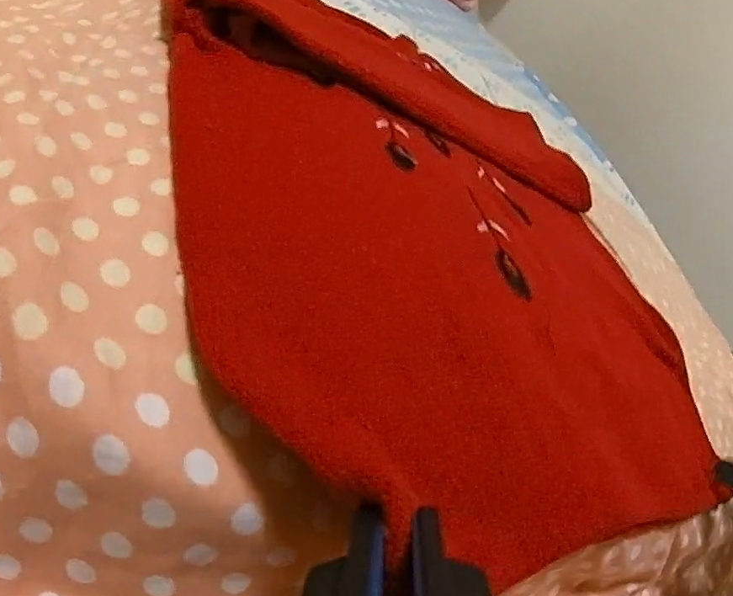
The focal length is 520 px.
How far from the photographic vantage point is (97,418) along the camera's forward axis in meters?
0.11

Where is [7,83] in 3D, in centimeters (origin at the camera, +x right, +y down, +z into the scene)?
(-15.0, -9.8, 16.5)

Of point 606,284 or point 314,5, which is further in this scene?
point 314,5

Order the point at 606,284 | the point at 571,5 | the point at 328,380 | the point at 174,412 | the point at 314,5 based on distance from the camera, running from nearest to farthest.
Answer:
1. the point at 174,412
2. the point at 328,380
3. the point at 606,284
4. the point at 314,5
5. the point at 571,5

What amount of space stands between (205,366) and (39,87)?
150mm

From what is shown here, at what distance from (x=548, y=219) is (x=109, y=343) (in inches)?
12.67

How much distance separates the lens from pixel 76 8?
0.24 m

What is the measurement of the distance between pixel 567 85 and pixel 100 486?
2.24 meters

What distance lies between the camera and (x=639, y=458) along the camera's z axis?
0.772 feet

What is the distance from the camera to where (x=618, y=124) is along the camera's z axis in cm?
169.2

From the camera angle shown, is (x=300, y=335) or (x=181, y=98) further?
(x=181, y=98)

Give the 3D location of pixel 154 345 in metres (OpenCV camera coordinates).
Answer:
(-0.059, 0.012, 0.135)

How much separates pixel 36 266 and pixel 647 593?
14.77 inches

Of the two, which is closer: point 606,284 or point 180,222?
point 180,222

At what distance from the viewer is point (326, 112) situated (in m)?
0.27

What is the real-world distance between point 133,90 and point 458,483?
0.21 m

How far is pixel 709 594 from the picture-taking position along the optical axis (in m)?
0.30

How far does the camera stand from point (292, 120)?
0.24m

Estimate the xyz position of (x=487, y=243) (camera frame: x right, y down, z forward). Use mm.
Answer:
(63, -30, 268)

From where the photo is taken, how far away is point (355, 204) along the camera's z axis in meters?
0.22

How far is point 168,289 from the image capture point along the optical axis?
14.9 cm

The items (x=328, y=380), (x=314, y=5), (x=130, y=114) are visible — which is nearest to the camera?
(x=328, y=380)

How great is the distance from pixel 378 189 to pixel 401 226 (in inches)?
0.95
